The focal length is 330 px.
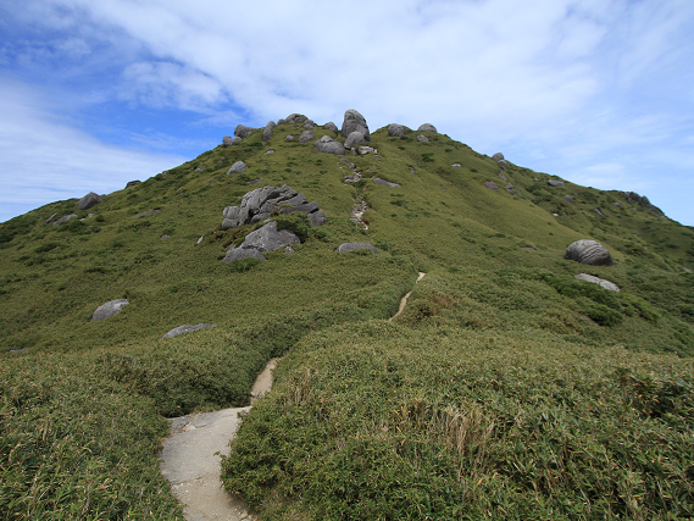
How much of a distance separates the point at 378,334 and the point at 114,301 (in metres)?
22.2

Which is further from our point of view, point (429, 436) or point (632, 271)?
point (632, 271)

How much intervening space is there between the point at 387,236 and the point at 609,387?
106 ft

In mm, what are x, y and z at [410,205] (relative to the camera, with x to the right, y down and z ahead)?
(9324, -8135, 49564)

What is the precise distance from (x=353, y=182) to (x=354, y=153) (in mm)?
18082

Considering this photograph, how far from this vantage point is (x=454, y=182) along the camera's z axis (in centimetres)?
6697

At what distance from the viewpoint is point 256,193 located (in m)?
41.1

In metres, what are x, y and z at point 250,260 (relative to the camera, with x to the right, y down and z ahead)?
(-8.91, -0.02, 30.74)

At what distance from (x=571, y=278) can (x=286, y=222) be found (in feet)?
87.4

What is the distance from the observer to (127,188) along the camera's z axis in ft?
212

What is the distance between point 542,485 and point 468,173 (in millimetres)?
71094

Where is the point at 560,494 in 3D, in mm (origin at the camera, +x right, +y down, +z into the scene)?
(3318, 3642, 5259)

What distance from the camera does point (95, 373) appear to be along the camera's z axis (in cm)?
1064

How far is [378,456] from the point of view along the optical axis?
633 cm

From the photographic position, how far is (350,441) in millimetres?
6660

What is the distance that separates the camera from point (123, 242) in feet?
126

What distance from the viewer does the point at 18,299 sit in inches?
1135

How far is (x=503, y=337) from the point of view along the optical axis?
15594mm

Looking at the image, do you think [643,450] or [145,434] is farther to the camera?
[145,434]

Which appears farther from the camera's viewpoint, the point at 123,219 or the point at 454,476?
the point at 123,219

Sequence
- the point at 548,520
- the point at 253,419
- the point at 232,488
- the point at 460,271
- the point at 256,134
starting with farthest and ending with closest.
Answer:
the point at 256,134 > the point at 460,271 > the point at 253,419 > the point at 232,488 > the point at 548,520

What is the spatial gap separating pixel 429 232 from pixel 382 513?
3873 cm

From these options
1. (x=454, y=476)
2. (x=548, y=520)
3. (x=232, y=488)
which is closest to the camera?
(x=548, y=520)
